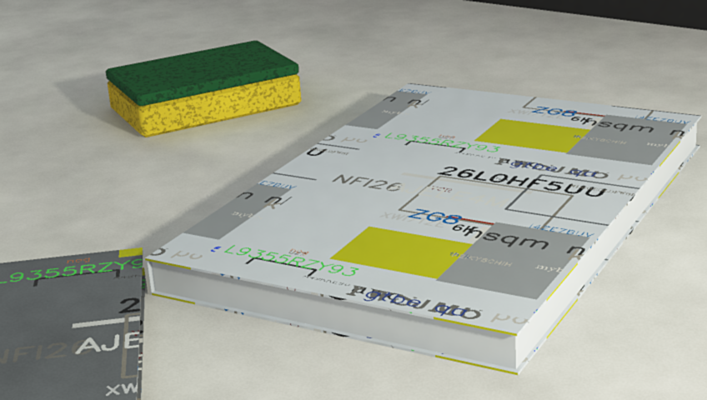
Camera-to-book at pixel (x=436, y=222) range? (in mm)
about 522 millimetres
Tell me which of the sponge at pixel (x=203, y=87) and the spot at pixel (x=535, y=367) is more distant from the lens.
the sponge at pixel (x=203, y=87)
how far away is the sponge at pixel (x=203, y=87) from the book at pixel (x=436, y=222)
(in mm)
about 214 millimetres
